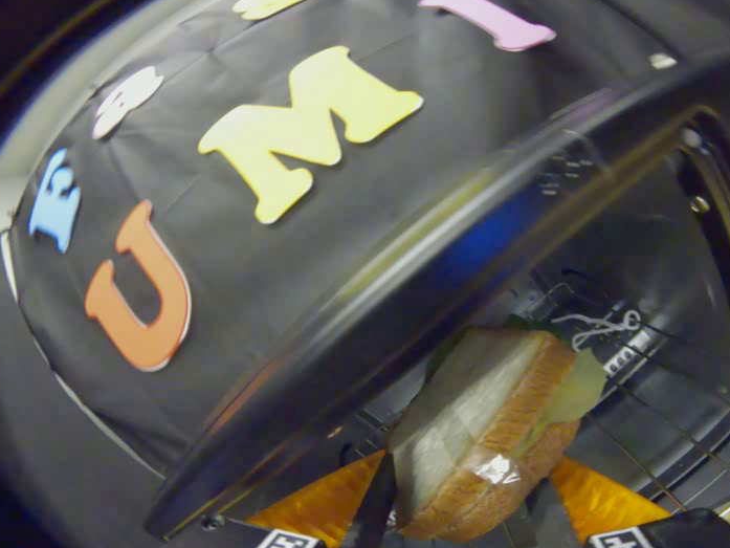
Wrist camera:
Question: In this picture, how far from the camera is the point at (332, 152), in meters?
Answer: Around 0.538 m.

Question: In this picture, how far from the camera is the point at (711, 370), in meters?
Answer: Around 0.088 m.

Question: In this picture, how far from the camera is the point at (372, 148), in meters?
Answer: Around 0.527 m.

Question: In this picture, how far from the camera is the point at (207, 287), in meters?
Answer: Around 0.558 m.

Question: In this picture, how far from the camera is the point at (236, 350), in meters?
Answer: Around 0.547 m.

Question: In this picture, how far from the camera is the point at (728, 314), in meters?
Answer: Around 0.068 m.

